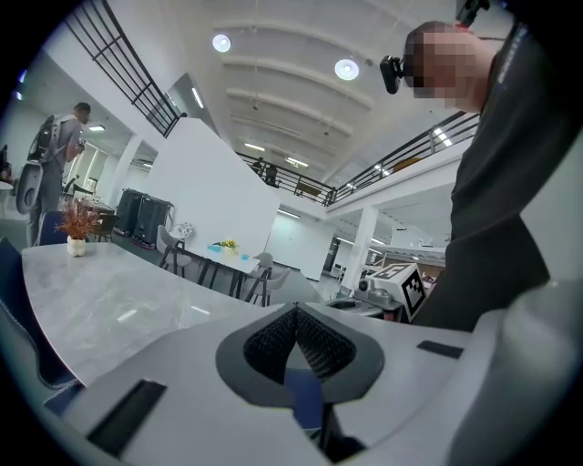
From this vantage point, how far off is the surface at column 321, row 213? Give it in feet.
The camera is 16.1 ft from the surface at column 321, row 213.
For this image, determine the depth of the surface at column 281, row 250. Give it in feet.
Roughly 18.7 ft from the viewpoint.
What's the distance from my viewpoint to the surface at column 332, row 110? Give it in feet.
13.1 ft.
